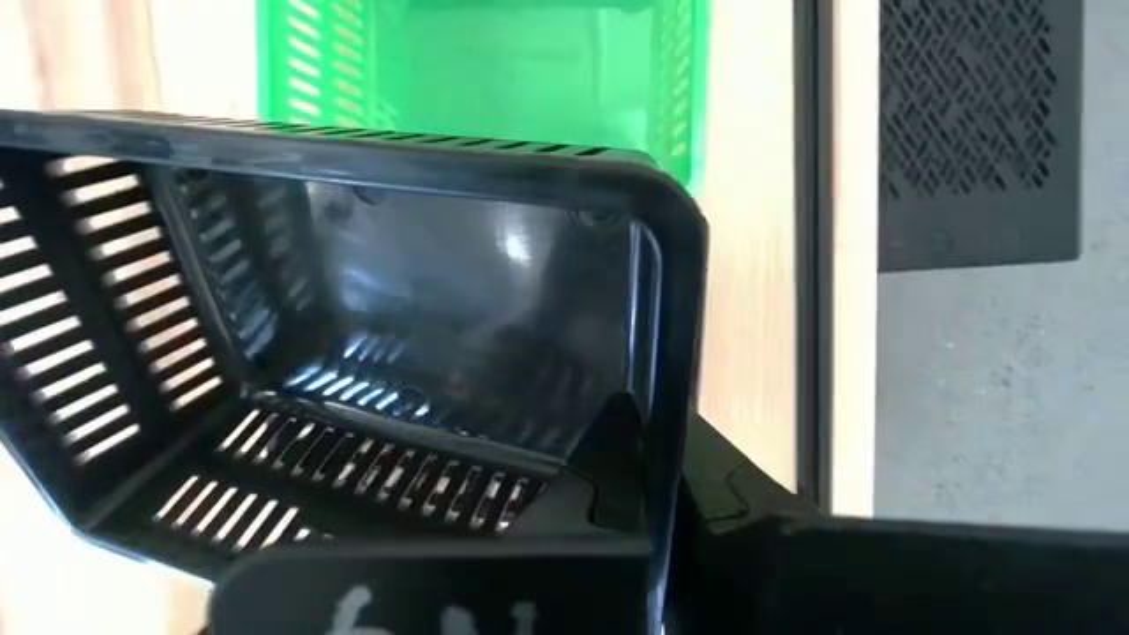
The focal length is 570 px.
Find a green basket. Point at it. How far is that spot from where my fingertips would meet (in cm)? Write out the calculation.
Where the fingertips would meet: at (628, 418), depth ≈ 10.9 cm
Green basket: at (554, 71), depth ≈ 24.0 cm
Forward = object depth - fingertip depth = 24.0 - 10.9 = 13.1 cm
Right of the fingertips ≈ -1.8 cm
Down from the fingertips ≈ -12.4 cm
Distance = sqrt(forward^2 + right^2 + down^2) = sqrt(13.1^2 + (-1.8)^2 + (-12.4)^2) = 18.1 cm
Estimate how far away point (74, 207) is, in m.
0.151
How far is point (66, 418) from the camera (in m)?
0.153
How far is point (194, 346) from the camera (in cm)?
18.3
